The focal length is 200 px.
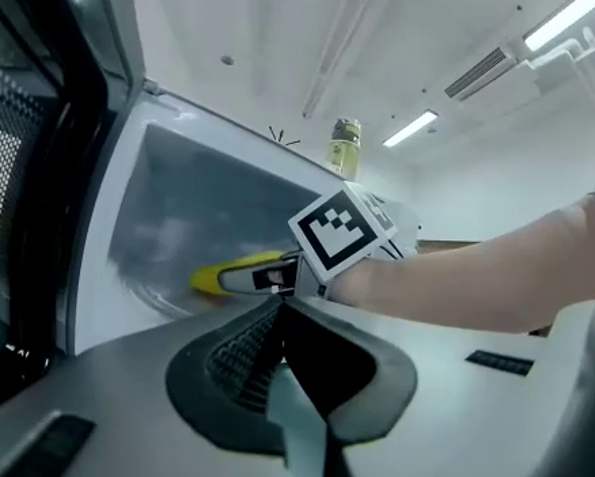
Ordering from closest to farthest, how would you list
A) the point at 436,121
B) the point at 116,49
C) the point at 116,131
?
the point at 116,49 < the point at 116,131 < the point at 436,121

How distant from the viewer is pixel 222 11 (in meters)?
1.585

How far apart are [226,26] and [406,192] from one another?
4683 mm

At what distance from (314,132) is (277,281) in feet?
13.873

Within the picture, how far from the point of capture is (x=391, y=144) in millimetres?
3115

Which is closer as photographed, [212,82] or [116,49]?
[116,49]

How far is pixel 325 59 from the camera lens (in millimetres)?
2198

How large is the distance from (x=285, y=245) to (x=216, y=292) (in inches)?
8.15

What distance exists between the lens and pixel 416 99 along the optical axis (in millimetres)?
2528

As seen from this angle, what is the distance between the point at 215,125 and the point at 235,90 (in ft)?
14.828

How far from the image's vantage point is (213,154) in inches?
6.24

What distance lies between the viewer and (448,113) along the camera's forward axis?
8.152ft

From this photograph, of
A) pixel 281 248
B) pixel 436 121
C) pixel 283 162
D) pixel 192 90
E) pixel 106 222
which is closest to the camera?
pixel 106 222

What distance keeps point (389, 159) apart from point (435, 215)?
1533mm

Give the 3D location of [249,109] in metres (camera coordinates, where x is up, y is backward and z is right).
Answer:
(2.597, -3.540, -0.958)

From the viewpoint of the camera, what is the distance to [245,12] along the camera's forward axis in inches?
61.71

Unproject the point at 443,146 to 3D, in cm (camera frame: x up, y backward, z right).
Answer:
(166.3, -330.4, 288.9)

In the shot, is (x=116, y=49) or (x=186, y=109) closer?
(x=116, y=49)

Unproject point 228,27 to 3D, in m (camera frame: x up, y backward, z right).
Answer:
(2.953, -1.868, -0.936)

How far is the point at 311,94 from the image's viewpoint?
298.5 centimetres

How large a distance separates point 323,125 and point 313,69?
1.328 meters

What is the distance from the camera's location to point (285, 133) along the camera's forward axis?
12.307 ft

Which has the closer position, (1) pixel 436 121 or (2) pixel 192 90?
(1) pixel 436 121
